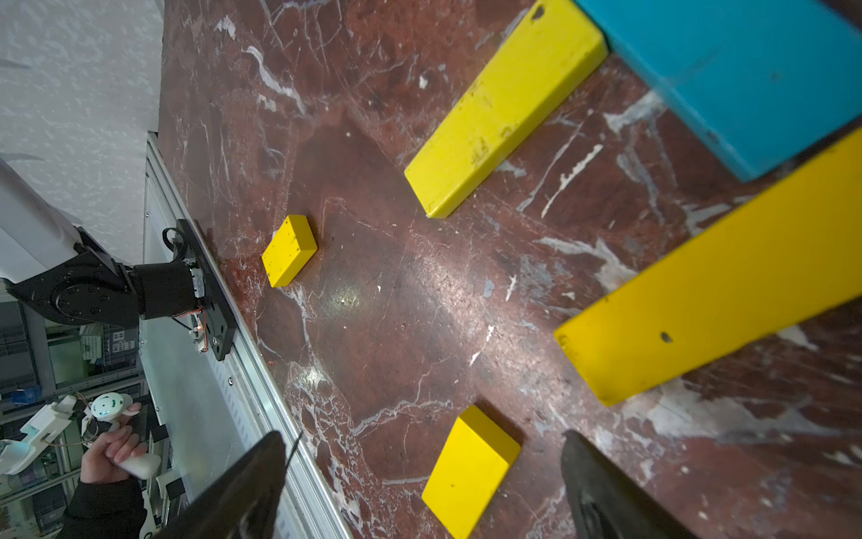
finger-to-blue block @ 752,68 gap: 13.4cm
fingertip plane to the yellow side block @ 770,266: 1.2cm
Wrist camera up/down from the tool axis toward the yellow side block @ 770,266: up
hand lateral shift for the yellow side block @ 770,266: right: 9.4cm
